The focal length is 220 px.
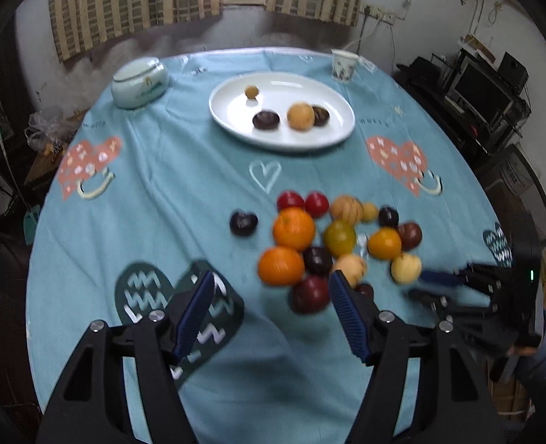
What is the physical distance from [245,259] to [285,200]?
0.264 feet

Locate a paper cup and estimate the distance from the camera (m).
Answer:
[344,65], 0.425 m

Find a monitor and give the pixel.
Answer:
(484,87)

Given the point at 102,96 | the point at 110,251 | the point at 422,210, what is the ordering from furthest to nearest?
the point at 102,96, the point at 422,210, the point at 110,251

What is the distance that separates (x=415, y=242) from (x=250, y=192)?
0.724 ft

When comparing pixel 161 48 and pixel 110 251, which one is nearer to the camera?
pixel 110 251

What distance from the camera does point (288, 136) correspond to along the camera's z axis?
0.325 m

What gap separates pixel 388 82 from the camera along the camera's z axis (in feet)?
1.652

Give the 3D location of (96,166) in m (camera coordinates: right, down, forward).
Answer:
(-0.290, -0.089, 0.264)

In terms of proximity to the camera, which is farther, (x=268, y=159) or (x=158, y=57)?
(x=158, y=57)

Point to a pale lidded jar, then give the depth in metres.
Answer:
[139,82], 0.306 metres

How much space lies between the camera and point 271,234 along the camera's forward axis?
0.248 metres

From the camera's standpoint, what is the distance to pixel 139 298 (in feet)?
0.621

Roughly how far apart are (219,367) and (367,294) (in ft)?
0.531

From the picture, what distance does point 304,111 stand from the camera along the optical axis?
1.012ft

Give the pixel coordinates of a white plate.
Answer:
[328, 133]

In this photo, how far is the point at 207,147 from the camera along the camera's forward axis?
300mm

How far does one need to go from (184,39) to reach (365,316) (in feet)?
4.031

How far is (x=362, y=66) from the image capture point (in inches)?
21.55

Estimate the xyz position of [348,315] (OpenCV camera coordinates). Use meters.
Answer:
(0.034, 0.042, 0.088)

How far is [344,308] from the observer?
0.308 feet
